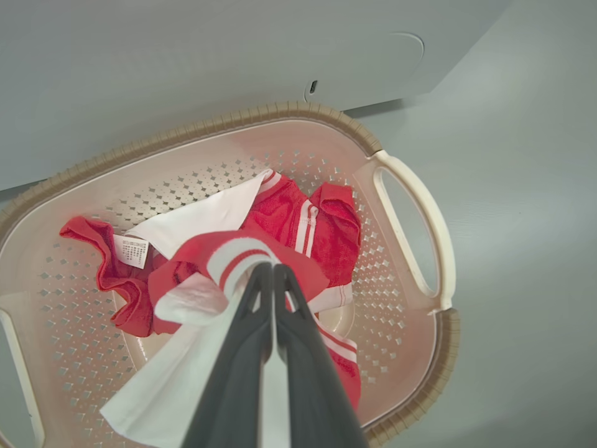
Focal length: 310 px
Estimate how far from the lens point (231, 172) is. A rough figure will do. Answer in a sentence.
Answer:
Looking through the camera, point (231, 172) is about 25cm away.
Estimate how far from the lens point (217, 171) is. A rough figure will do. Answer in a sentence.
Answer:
Looking through the camera, point (217, 171) is about 24cm away.
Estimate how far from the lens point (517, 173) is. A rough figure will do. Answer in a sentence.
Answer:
Looking through the camera, point (517, 173) is about 38cm away.
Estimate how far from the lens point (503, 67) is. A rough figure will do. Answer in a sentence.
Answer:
Looking through the camera, point (503, 67) is about 41cm away.
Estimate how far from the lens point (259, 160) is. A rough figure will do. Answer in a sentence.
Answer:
Looking through the camera, point (259, 160) is about 24cm away.
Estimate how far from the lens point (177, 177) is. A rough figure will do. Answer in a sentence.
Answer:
Looking through the camera, point (177, 177) is about 22cm away.
